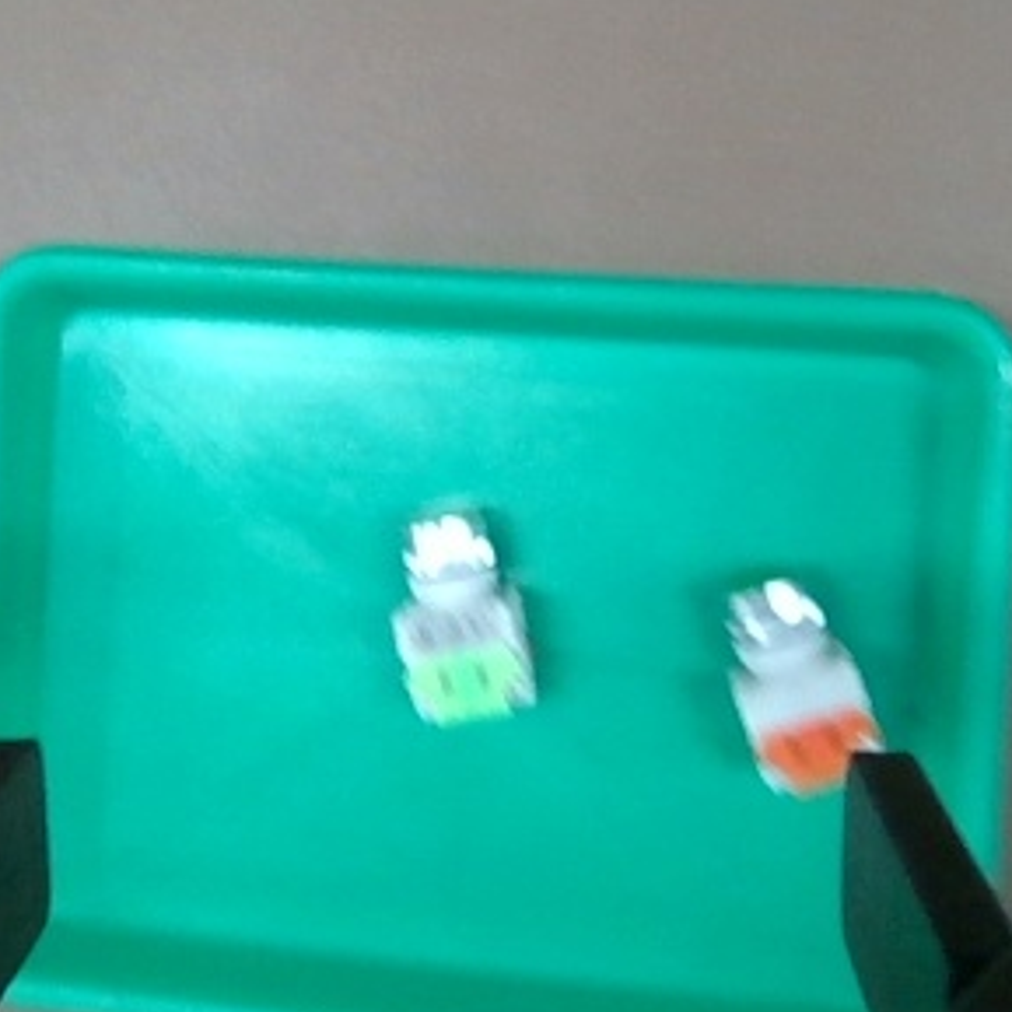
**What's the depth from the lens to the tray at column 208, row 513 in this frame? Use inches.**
Roughly 18.0 inches from the viewpoint.

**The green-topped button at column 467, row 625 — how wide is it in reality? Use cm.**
4.1 centimetres wide.

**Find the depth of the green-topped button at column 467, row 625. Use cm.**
Maybe 41.9 centimetres.

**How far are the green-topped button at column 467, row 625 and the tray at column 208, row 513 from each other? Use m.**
It comes to 0.102 metres.

